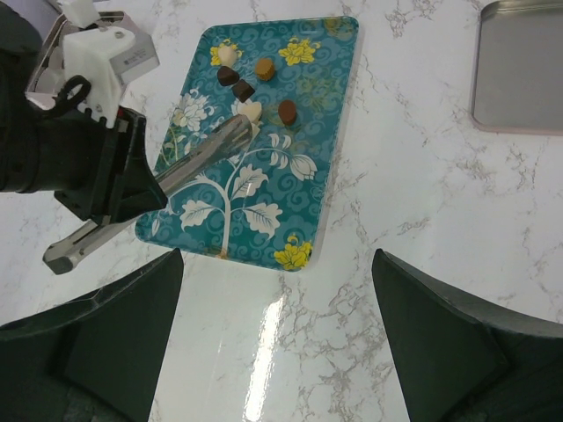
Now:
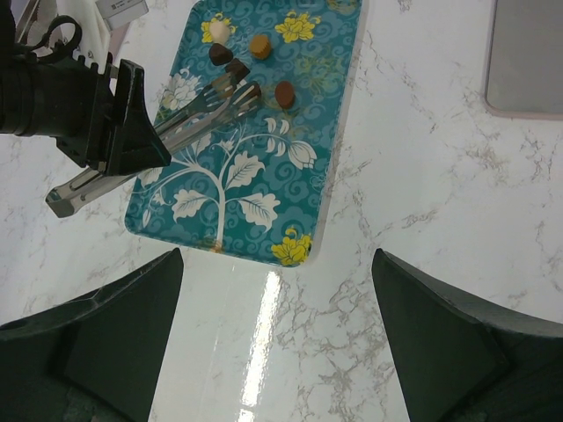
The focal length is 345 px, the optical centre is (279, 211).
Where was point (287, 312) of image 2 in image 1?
[288, 315]
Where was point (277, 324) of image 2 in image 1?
[279, 327]
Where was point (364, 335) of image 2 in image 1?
[362, 336]
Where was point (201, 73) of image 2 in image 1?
[209, 93]
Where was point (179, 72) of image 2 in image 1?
[189, 92]
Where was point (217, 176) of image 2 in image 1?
[223, 187]
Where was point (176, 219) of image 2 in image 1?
[184, 228]
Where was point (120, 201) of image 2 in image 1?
hidden
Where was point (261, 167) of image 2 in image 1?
[265, 179]
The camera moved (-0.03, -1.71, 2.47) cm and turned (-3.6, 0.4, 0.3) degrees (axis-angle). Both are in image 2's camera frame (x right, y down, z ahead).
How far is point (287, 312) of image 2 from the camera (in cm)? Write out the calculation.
In image 1: (288, 315)
Lens distortion: small
Corrected for the turn = (288, 315) rotated by (3.6, -0.4, -0.3) degrees = (286, 292)
Parallax in y = 292 - 312 = -20 px
Pixels from centre = 292 - 211 = 81 px
Depth = (focal length * move down - pixels from centre * move ahead) / parallax = (345 * (-1.71) - 81 * 2.47) / (-20) = (-589.95 - 200.07) / (-20) = -790.02 / (-20) = 39.5 cm
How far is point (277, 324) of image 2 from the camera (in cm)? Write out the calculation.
In image 1: (279, 327)
Lens distortion: small
Corrected for the turn = (279, 327) rotated by (3.6, -0.4, -0.3) degrees = (277, 303)
Parallax in y = 303 - 324 = -21 px
Pixels from centre = 303 - 211 = 92 px
Depth = (focal length * move down - pixels from centre * move ahead) / parallax = (345 * (-1.71) - 92 * 2.47) / (-21) = (-589.95 - 227.24) / (-21) = -817.19 / (-21) = 38.9 cm
